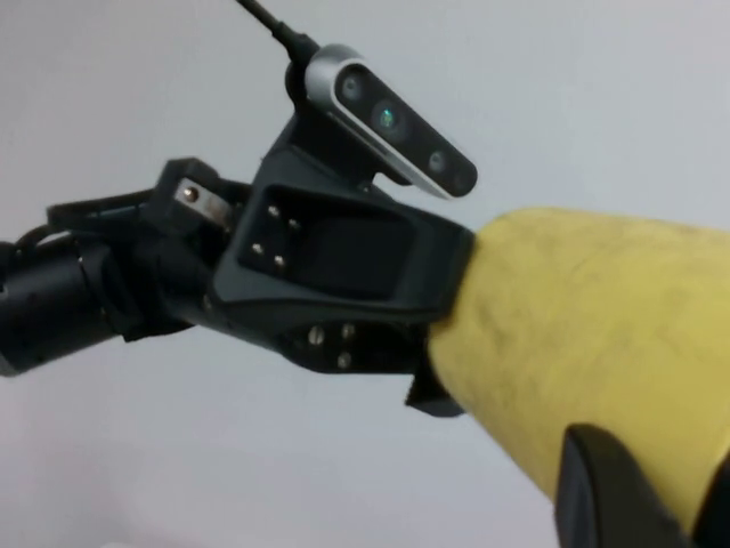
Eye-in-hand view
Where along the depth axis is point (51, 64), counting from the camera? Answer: approx. 0.669 m
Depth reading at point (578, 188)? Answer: approx. 0.639 m
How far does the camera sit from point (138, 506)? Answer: approx. 0.764 m
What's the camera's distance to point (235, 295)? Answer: approx. 0.208 m
